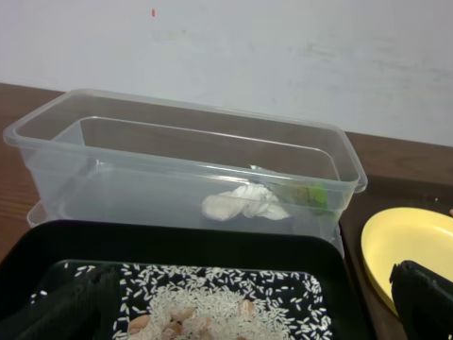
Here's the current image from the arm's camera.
Question: how far sideways is the pale-yellow plate at pixel (418,235) from the tool tip
Answer: Right 195mm

Question: How much distance separates the camera from the pale-yellow plate at pixel (418,235)?
Answer: 361mm

